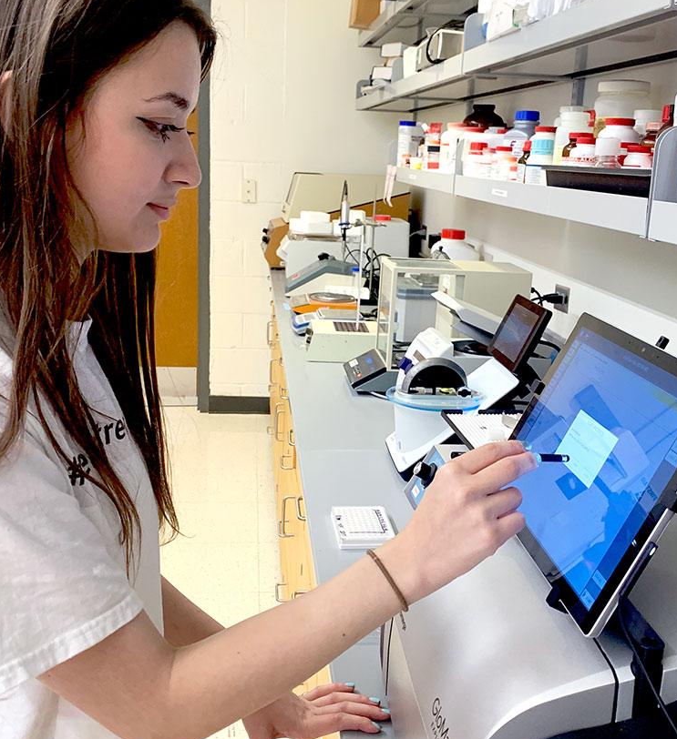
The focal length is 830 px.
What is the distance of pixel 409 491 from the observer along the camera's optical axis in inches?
58.6

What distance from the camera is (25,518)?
670mm

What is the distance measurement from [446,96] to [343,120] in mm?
1126

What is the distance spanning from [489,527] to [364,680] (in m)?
0.42

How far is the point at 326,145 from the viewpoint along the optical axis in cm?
441

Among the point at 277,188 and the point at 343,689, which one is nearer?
the point at 343,689

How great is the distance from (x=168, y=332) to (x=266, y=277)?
0.77 m

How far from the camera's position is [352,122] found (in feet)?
14.5

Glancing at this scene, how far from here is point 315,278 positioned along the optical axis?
3.40 meters

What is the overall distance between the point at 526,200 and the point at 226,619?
1.73 meters

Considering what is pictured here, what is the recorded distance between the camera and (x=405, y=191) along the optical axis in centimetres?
410

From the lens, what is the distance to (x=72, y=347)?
844 mm

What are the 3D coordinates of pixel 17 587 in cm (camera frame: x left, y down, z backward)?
(25, 17, -66)

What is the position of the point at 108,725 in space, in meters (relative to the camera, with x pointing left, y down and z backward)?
(0.19, 0.30, -0.71)

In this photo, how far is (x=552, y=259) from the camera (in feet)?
7.92

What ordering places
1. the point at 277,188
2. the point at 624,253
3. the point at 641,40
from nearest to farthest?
the point at 641,40
the point at 624,253
the point at 277,188

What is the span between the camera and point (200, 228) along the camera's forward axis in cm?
446

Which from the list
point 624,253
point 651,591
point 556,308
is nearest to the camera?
point 651,591

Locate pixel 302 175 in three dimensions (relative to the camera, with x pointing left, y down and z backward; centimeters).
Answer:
(17, -95, -409)

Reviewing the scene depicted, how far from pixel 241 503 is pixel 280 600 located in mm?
1026

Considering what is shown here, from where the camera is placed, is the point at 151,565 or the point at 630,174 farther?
the point at 630,174

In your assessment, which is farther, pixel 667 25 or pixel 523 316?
pixel 523 316

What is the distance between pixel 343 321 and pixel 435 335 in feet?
2.58
